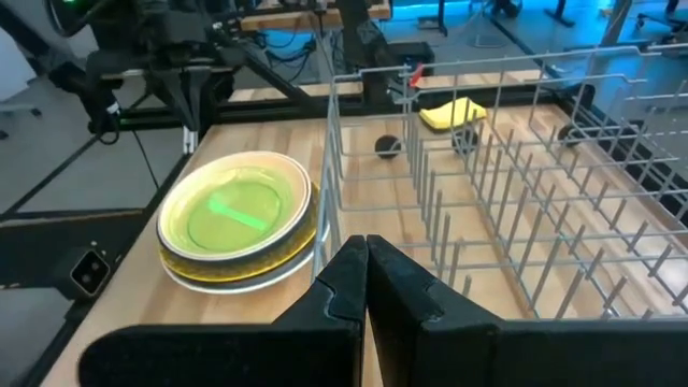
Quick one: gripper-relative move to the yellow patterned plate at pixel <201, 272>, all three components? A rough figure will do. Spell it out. seventeen centimetres to the left, then sixteen centimetres down, then twenty-three centimetres forward
